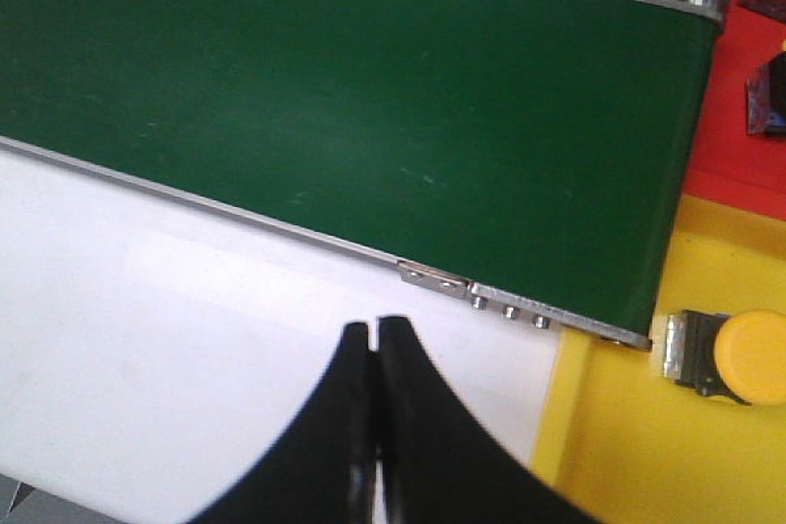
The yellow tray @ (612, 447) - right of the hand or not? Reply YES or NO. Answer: YES
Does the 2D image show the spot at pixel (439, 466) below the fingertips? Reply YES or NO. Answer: YES.
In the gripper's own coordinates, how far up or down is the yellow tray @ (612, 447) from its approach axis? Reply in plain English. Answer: Roughly 0.160m down.
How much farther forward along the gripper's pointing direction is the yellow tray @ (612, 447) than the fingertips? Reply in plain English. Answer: About 0.157m along the axis.
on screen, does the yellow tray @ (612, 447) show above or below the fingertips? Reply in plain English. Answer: In the picture, the yellow tray @ (612, 447) is below the fingertips.
